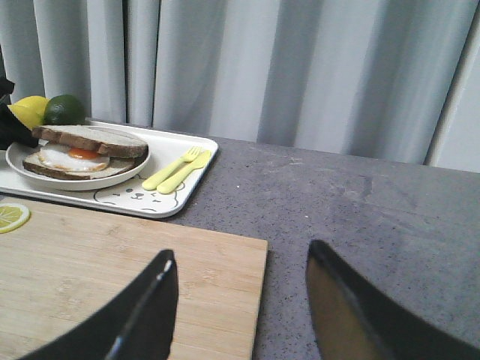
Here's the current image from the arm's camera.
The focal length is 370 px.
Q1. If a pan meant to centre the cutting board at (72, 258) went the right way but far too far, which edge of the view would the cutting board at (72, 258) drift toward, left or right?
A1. Right.

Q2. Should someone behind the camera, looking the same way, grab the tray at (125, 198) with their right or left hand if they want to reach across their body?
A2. Right.

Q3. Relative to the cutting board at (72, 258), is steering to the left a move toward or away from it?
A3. Toward.

